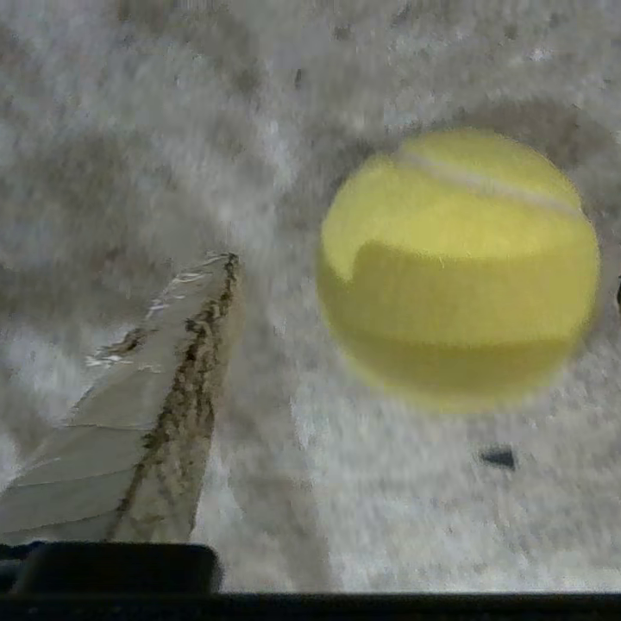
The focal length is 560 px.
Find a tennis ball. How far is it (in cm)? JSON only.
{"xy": [458, 247], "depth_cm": 11.1}
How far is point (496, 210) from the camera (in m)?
0.11
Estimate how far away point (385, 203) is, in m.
0.11
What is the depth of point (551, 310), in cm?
11.7
